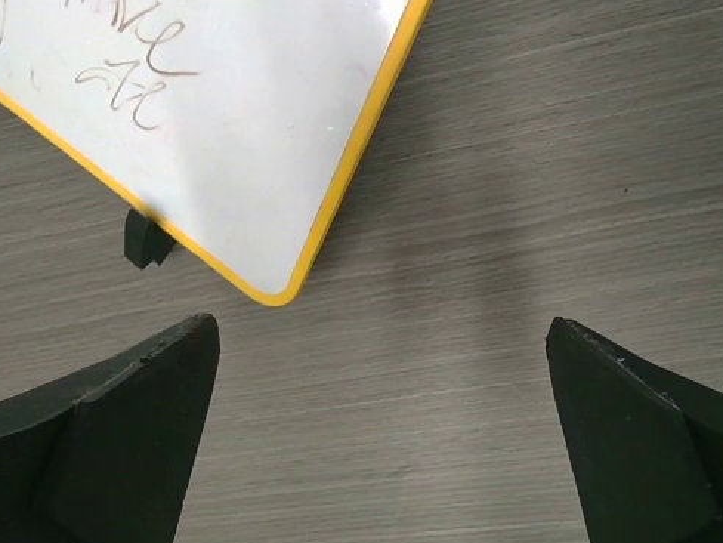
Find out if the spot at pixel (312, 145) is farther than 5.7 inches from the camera Yes
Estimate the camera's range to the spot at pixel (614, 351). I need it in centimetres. 11.3 centimetres or so.
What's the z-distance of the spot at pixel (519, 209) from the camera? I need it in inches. Its depth is about 10.9 inches.
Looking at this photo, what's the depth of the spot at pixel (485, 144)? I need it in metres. The depth is 0.281 metres.
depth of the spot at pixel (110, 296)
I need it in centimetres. Looks like 32.9 centimetres.
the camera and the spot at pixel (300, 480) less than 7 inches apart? No
